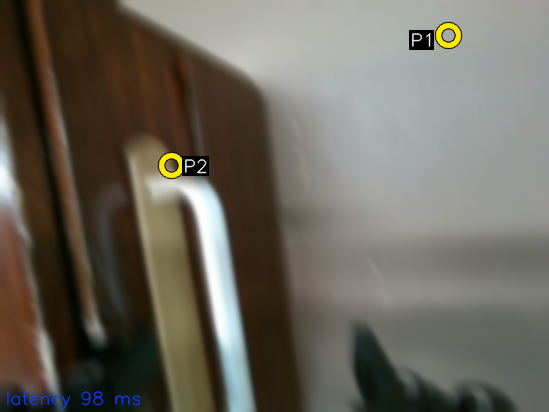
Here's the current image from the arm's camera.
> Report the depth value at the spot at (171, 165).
18.0 cm
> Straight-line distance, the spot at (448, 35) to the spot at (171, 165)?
21.8 cm
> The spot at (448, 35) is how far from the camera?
24.1 cm
